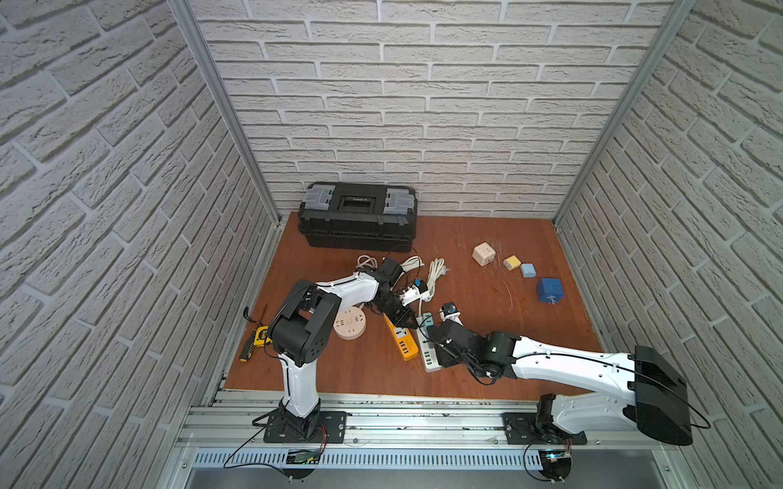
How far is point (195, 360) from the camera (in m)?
0.800
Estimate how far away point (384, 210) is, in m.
1.009
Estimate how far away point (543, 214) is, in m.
1.258
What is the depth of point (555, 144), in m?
1.010
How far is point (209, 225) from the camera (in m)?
0.835
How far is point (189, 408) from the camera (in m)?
0.781
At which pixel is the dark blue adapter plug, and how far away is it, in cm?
(549, 291), 96.3 cm
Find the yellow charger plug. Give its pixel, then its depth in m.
(511, 263), 1.073 m
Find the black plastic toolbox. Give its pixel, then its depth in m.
(354, 217), 0.998 m
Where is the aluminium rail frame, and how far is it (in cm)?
(396, 439), 74.7 cm
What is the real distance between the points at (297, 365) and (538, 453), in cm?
63.5
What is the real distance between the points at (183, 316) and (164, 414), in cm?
22.7
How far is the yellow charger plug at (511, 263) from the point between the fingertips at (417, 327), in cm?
43.5
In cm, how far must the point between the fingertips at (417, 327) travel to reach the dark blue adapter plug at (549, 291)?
45.2
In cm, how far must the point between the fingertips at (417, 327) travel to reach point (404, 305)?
10.5
